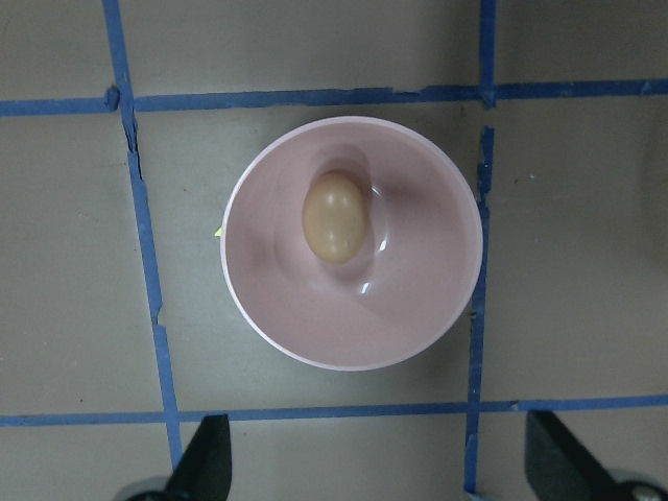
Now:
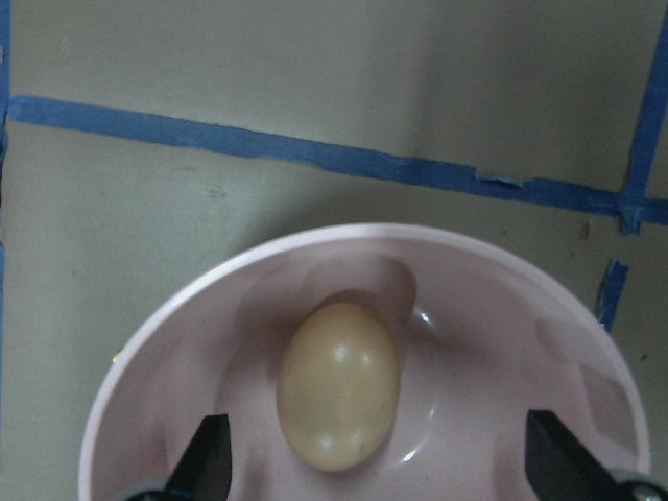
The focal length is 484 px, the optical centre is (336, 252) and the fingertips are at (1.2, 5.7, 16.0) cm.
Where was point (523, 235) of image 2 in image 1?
[426, 121]
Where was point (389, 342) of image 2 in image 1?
[357, 189]
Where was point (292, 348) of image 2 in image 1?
[307, 202]
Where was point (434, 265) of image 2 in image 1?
[371, 143]
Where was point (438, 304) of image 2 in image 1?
[382, 167]
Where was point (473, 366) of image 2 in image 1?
[409, 199]
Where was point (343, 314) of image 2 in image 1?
[329, 179]
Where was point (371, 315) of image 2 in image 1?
[344, 177]
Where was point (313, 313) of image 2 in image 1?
[315, 185]
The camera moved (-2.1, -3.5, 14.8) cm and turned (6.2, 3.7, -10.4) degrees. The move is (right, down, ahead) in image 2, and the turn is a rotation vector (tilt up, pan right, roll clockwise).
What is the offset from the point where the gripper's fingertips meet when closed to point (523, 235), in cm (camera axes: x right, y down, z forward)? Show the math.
In image 1: (426, 121)
Lens distortion: small
Corrected for the turn = (426, 121) rotated by (-6.2, -3.7, 10.4) degrees = (409, 192)
Disparity in x = 409 - 523 = -114 px
Pixels from centre = 409 - 336 = 73 px
Depth = (focal length * move right - pixels from centre * move ahead) / disparity = (484 * (-2.1) - 73 * 14.8) / (-114) = (-1016.4 - 1080.4) / (-114) = -2096.8 / (-114) = 18.4 cm
Right of the camera = (x - centre x) * depth / focal length = (523 - 336) * 18.4 / 484 = 7.1 cm
Down from the camera = (y - centre y) * depth / focal length = (235 - 252) * 18.4 / 484 = -0.6 cm
From the fingertips = (right, down, depth) - fingertips = (7.1, -0.6, 18.4) - (1.2, 5.7, 16.0) = (5.9, -6.3, 2.4) cm
Would the fingertips close on that exact spot? no
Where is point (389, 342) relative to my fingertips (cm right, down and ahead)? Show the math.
In image 1: (357, 189)
Lens distortion: small
Corrected for the turn = (357, 189) rotated by (-6.2, -3.7, 10.4) degrees = (332, 243)
Disparity in y = 243 - 342 = -99 px
Pixels from centre = 243 - 252 = -9 px
Depth = (focal length * move down - pixels from centre * move ahead) / disparity = (484 * (-3.5) - (-9) * 14.8) / (-99) = (-1694 - (-133.2)) / (-99) = -1560.8 / (-99) = 15.8 cm
Right of the camera = (x - centre x) * depth / focal length = (389 - 336) * 15.8 / 484 = 1.7 cm
Down from the camera = (y - centre y) * depth / focal length = (342 - 252) * 15.8 / 484 = 2.9 cm
From the fingertips = (right, down, depth) - fingertips = (1.7, 2.9, 15.8) - (1.2, 5.7, 16.0) = (0.5, -2.8, -0.2) cm
Would the fingertips close on that exact spot? no
